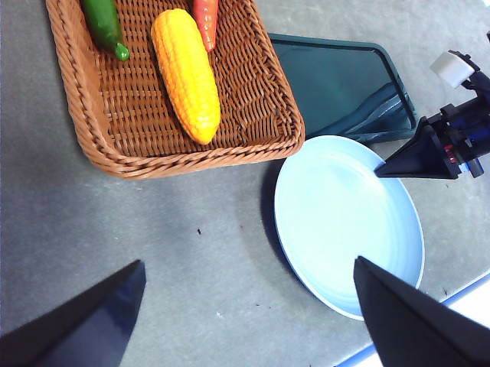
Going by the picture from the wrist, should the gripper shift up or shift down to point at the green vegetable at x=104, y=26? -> up
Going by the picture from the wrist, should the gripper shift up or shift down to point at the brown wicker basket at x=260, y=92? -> up
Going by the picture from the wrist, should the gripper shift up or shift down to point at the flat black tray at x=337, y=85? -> up
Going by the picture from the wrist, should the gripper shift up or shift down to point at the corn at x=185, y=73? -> up
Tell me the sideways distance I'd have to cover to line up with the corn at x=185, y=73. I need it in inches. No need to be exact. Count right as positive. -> -2
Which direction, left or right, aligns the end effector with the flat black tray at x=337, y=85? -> right
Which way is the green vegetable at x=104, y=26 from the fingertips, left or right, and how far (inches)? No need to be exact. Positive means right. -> -5
